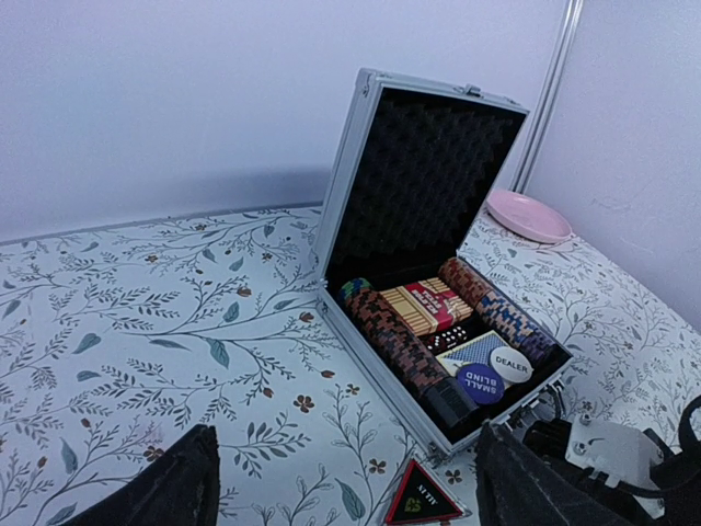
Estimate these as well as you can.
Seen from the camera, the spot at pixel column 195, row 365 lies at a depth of 30 centimetres.
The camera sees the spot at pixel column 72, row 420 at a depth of 22 centimetres.
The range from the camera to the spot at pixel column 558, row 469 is 15 centimetres.
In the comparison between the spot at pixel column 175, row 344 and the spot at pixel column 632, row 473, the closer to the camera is the spot at pixel column 632, row 473.
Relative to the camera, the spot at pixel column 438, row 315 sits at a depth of 38 centimetres.
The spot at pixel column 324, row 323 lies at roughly 37 centimetres from the camera.
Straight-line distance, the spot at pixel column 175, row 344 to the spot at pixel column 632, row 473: 36 centimetres.
